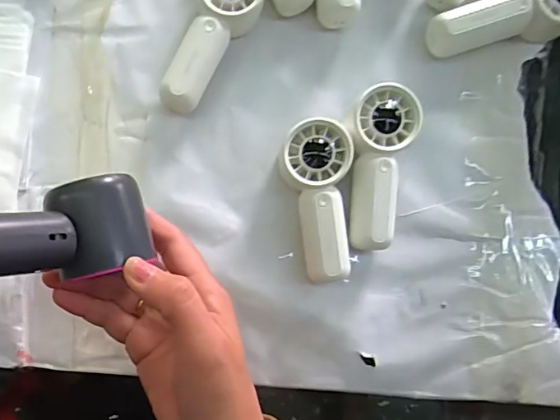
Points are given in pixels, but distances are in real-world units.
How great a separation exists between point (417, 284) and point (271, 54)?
0.659 feet

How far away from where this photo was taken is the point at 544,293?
0.409m

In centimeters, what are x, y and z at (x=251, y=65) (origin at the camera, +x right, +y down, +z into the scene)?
(-2.5, -10.5, 39.3)

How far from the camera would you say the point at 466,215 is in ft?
1.337

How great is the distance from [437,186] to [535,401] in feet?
0.568

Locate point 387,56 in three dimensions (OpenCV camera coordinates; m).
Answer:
(0.074, -0.111, 0.418)

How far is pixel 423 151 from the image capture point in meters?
0.415

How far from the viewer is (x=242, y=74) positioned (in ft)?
1.284

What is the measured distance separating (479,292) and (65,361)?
0.309 m

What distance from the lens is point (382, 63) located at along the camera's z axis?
0.416 metres

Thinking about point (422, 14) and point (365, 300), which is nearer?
point (365, 300)

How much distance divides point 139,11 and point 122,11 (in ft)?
0.042

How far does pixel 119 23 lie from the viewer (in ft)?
1.248

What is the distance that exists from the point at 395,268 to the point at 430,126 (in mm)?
110

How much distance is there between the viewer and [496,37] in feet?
1.374

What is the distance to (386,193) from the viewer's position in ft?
1.210

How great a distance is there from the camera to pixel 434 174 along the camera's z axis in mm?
411

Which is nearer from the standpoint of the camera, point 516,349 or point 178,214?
point 178,214

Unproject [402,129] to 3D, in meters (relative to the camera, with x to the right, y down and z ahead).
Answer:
(0.079, -0.052, 0.381)

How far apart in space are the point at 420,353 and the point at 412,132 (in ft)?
0.519
